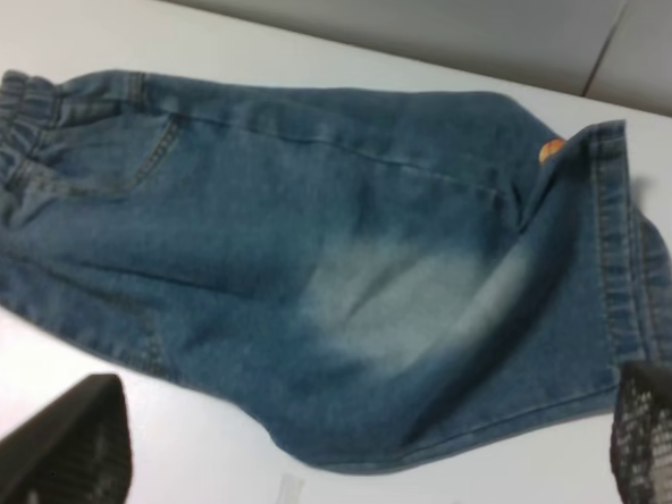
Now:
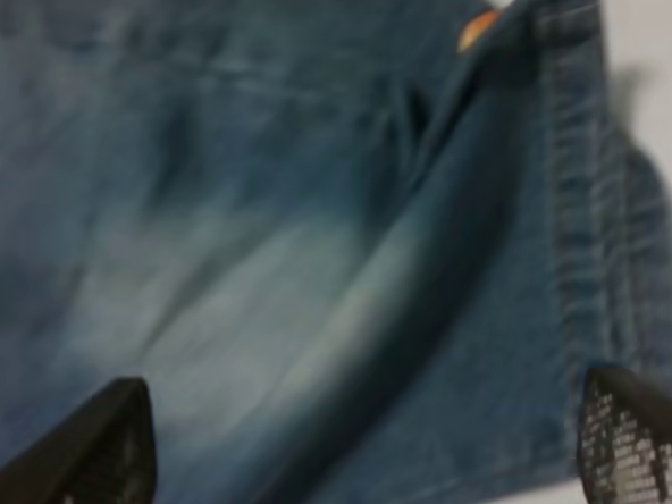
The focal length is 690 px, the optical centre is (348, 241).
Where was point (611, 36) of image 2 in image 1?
[627, 158]
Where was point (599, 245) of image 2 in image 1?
[629, 273]
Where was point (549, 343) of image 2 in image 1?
[601, 327]
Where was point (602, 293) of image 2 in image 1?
[631, 300]
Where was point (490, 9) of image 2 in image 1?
[558, 138]
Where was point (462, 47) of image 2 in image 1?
[542, 157]
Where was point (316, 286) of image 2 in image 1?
[454, 289]
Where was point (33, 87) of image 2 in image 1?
[275, 164]
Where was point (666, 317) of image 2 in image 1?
[669, 317]
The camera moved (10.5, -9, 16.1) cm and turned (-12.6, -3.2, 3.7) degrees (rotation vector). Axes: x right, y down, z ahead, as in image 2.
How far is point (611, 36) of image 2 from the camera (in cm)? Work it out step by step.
Same point in image 1: (627, 158)
Lens distortion: small
Without the rotation = (627, 158) rotated by (12.6, 3.2, -3.7) degrees = (679, -28)
Shift in x = 679 - 611 = 68 px
Pixels from centre = 679 - 348 = 331 px
Depth = (focal length * move right - pixels from centre * move ahead) / shift = (690 * 10.5 - 331 * 16.1) / 68 = (7245 - 5329.1) / 68 = 1915.9 / 68 = 28.2 cm
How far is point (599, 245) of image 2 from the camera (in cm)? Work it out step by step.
Same point in image 1: (629, 273)
Lens distortion: small
Without the rotation = (629, 273) rotated by (12.6, 3.2, -3.7) degrees = (677, 98)
Shift in y = 98 - 245 = -147 px
Pixels from centre = 98 - 241 = -143 px
Depth = (focal length * move down - pixels from centre * move ahead) / shift = (690 * (-9) - (-143) * 16.1) / (-147) = (-6210 - (-2302.3)) / (-147) = -3907.7 / (-147) = 26.6 cm
